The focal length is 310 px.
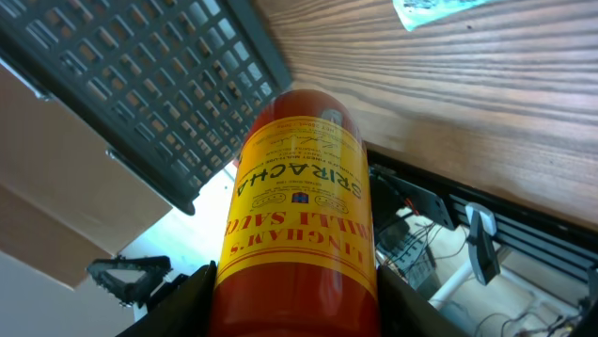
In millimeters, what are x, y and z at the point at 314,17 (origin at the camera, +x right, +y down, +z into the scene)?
(17, -167, 336)

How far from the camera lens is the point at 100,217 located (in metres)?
0.789

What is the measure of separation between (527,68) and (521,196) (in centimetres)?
13.9

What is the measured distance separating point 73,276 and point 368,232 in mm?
975

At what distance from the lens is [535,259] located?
296mm

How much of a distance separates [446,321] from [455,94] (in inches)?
9.30

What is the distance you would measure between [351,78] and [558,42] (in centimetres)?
22.2

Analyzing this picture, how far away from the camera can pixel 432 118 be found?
0.987ft

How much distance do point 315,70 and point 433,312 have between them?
1.322ft

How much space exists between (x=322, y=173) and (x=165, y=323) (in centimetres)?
5.5

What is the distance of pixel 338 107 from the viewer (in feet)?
0.392

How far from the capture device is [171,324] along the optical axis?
61 millimetres

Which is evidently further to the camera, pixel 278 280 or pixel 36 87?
pixel 36 87

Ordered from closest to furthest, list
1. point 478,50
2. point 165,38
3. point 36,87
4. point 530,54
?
1. point 530,54
2. point 478,50
3. point 36,87
4. point 165,38

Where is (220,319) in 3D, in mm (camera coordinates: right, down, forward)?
(-19, 36, 72)

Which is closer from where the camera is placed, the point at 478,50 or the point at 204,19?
the point at 478,50

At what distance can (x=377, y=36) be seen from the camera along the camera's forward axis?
0.911ft

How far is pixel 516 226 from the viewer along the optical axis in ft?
0.938

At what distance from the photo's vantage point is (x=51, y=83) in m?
0.327

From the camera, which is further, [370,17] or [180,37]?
[180,37]

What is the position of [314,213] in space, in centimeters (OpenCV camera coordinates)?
(0.4, 1.2, 8.3)

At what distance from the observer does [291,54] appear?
0.451 metres

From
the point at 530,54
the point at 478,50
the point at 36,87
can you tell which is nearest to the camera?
the point at 530,54
